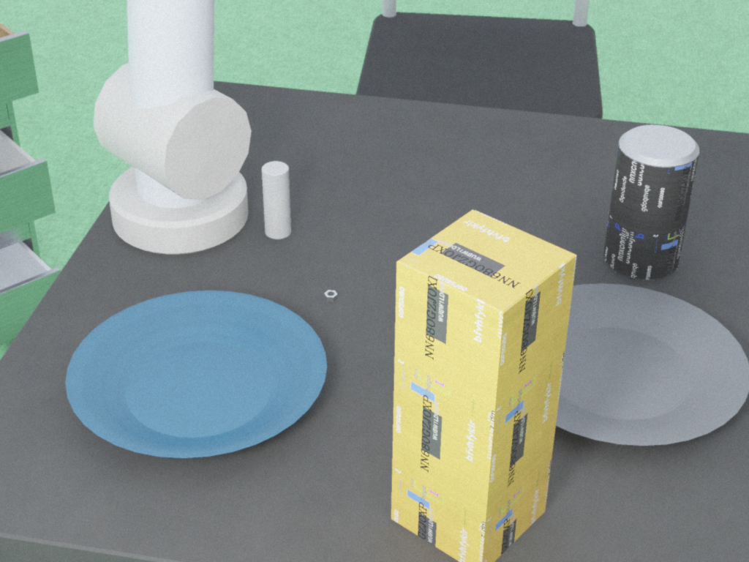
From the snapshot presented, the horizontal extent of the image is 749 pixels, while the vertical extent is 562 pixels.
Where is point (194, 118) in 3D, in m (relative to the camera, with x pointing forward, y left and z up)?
(1.058, 0.151, 0.137)

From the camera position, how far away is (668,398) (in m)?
0.965

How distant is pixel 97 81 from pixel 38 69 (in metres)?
0.183

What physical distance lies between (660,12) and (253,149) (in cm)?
264.6

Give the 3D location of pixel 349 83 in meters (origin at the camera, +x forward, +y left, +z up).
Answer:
(3.286, 0.066, 0.516)

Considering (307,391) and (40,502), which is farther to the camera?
(307,391)

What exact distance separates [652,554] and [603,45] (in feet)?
9.193

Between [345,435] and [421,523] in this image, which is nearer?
[421,523]

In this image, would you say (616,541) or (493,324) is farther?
(616,541)

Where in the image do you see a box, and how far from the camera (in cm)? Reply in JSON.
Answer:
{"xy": [477, 383], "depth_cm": 74.2}

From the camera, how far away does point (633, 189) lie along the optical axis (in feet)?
3.433

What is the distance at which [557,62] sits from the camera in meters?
2.361

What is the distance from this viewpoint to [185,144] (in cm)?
106.3

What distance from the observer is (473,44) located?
7.948ft

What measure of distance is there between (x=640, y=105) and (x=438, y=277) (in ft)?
8.496

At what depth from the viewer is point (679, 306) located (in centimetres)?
104.0

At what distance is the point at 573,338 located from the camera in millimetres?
1024

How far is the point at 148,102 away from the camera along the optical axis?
1066 mm
